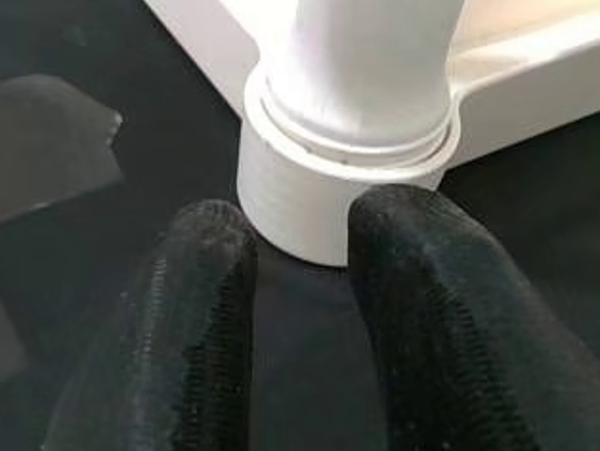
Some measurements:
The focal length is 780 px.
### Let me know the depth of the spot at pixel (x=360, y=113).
I'd say 16.2 centimeters.

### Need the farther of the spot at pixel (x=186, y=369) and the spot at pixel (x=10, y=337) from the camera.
That's the spot at pixel (x=10, y=337).

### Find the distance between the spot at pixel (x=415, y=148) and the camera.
Its depth is about 17.0 centimeters.

